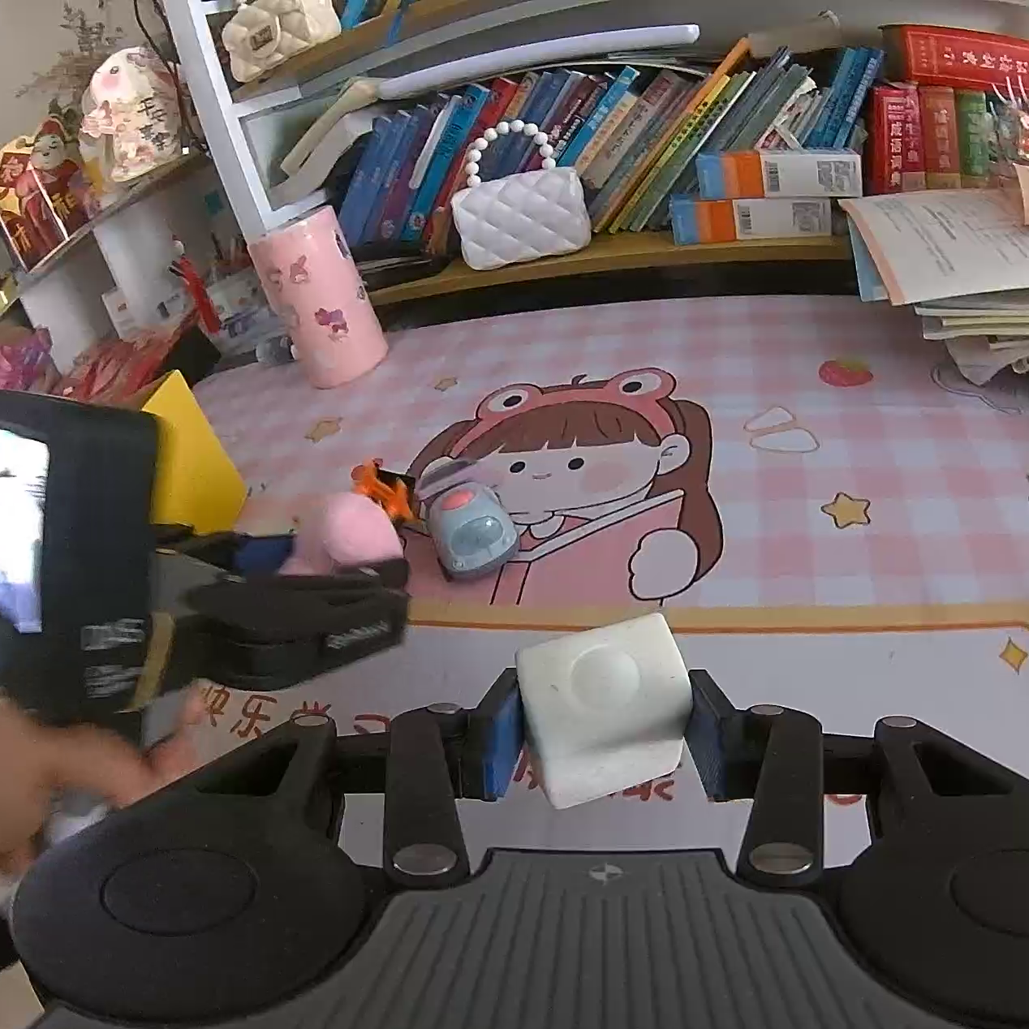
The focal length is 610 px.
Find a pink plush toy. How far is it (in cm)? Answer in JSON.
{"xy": [352, 524], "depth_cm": 24.2}
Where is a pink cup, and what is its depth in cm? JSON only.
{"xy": [320, 301], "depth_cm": 46.8}
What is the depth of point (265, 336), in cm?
72.9
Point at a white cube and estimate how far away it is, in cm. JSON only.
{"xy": [604, 711], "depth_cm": 12.2}
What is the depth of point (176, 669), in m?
0.137
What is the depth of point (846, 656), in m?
0.228
